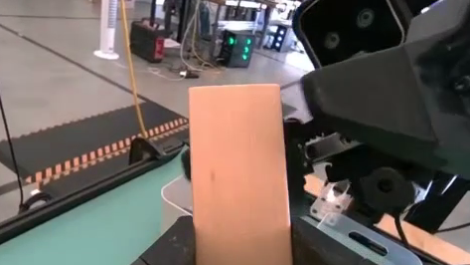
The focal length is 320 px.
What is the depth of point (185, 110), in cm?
303.0
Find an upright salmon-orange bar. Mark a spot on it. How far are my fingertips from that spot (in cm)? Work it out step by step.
Where the fingertips would meet: pixel (241, 237), depth ≈ 11.0 cm
Upright salmon-orange bar: pixel (238, 177), depth ≈ 9.9 cm
Forward = object depth − fingertip depth = 9.9 − 11.0 = -1.1 cm
Right of the fingertips ≈ -0.2 cm
Down from the fingertips ≈ -2.0 cm
Straight-line distance = √(forward² + right² + down²) = √((-1.1)² + (-0.2)² + (-2.0)²) = 2.3 cm
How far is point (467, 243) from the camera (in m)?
0.693
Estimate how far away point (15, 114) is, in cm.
230.2
